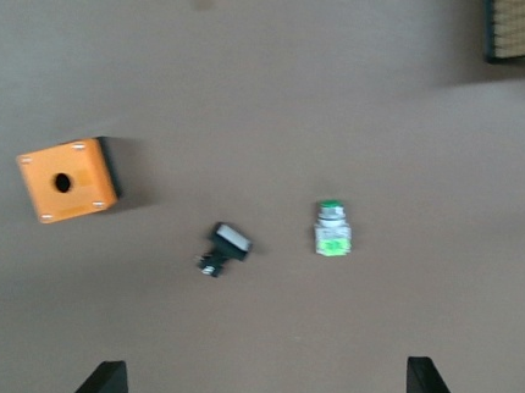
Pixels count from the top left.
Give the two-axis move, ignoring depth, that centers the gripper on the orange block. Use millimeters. 239 to the left / 45 up
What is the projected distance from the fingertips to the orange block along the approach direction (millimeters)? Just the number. 345
